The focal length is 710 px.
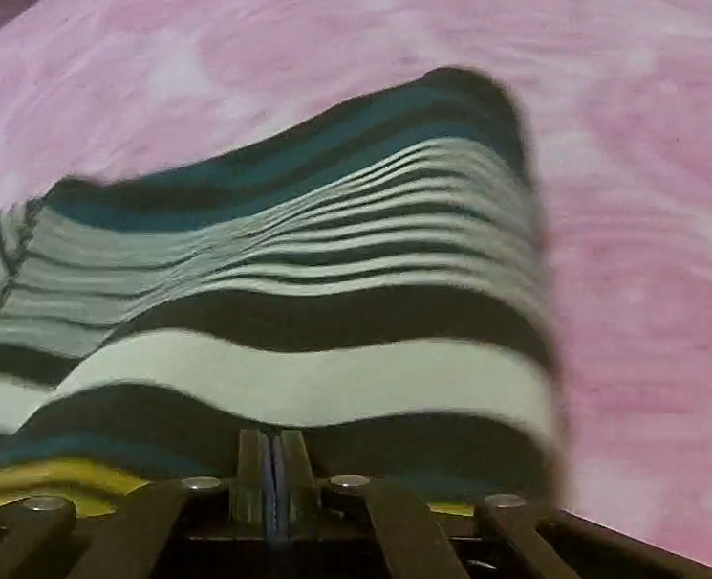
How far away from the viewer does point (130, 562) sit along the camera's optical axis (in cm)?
7.3

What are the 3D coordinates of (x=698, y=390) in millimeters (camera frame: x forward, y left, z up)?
(220, -116, -34)

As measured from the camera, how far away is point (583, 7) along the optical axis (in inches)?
14.83

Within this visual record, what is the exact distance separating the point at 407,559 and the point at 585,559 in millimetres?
23

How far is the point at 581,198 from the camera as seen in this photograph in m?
0.288

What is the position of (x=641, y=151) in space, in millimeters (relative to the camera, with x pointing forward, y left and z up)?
(295, -128, 60)

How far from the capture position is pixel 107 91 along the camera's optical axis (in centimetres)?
45.7

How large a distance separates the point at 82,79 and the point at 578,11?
1.132ft

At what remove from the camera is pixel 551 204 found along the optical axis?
11.44 inches

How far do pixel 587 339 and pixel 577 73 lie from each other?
0.162 metres

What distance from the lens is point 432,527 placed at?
0.086m

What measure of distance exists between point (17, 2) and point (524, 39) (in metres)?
0.523

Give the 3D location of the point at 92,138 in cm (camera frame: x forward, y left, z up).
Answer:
(42.6, 16.7, 9.7)

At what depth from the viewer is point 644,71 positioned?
0.330 m

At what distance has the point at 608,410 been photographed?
0.742ft

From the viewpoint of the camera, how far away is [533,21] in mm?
379
